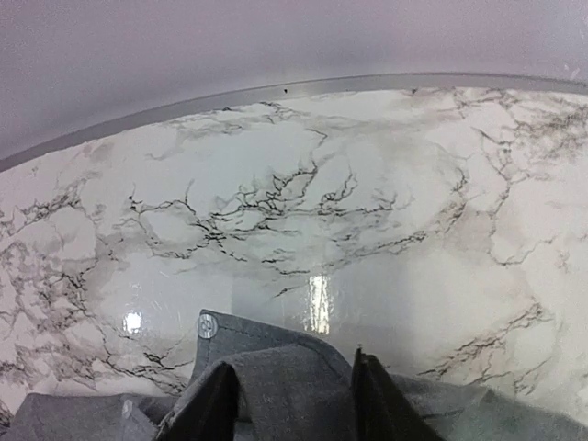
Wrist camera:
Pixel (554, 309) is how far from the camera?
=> Around 14.8 centimetres
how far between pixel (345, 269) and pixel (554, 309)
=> Around 14.6 centimetres
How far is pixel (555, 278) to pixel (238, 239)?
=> Around 21.6 centimetres
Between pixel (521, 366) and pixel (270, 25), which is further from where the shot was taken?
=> Pixel (270, 25)
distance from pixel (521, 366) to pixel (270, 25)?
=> Around 28.2 centimetres
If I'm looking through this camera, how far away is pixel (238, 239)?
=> Around 20.2 centimetres
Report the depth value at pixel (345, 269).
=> Around 18.4 centimetres
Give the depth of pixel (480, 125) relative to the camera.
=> Around 20.2 centimetres
